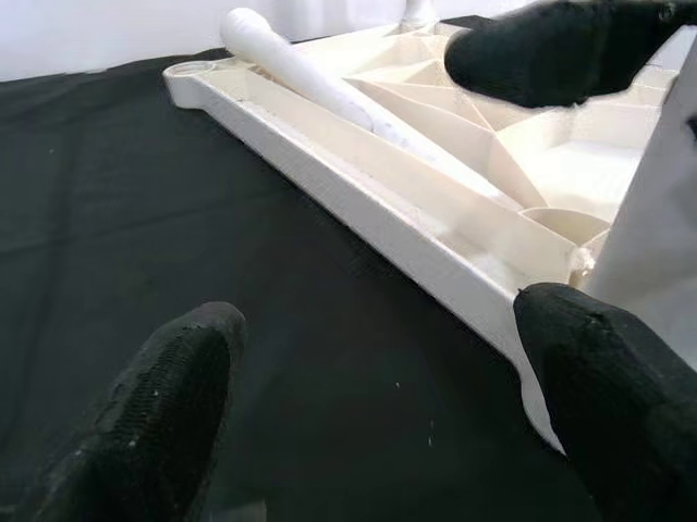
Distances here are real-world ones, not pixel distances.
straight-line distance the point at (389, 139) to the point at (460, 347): 12.5 centimetres.
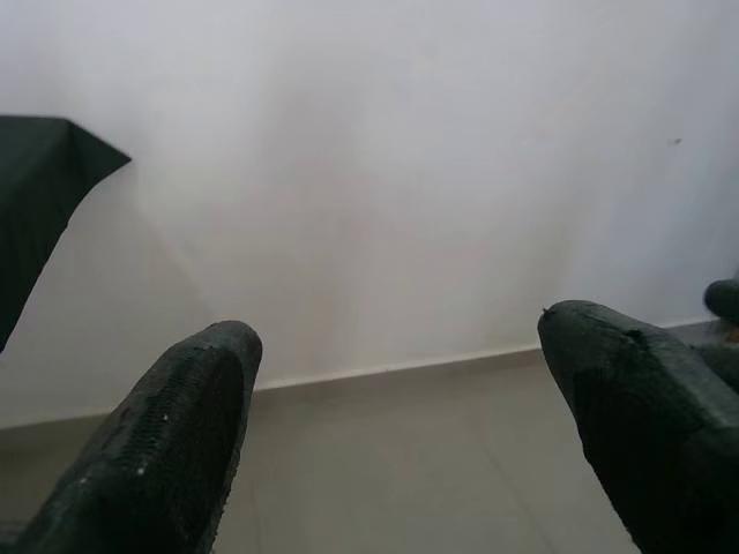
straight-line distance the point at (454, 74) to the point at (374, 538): 80.8 centimetres.
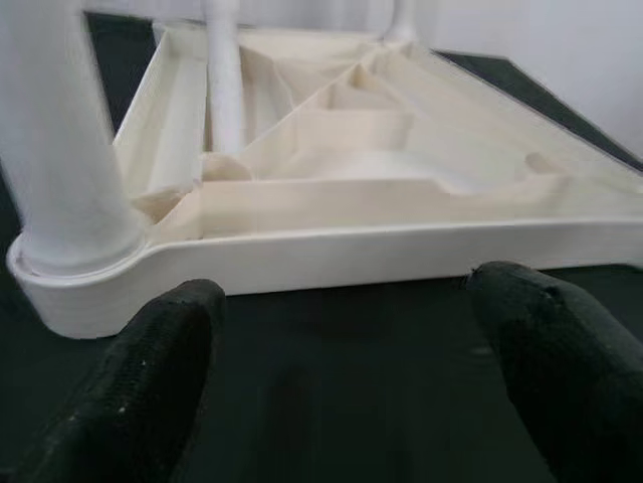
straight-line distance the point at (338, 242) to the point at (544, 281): 10.3 centimetres.
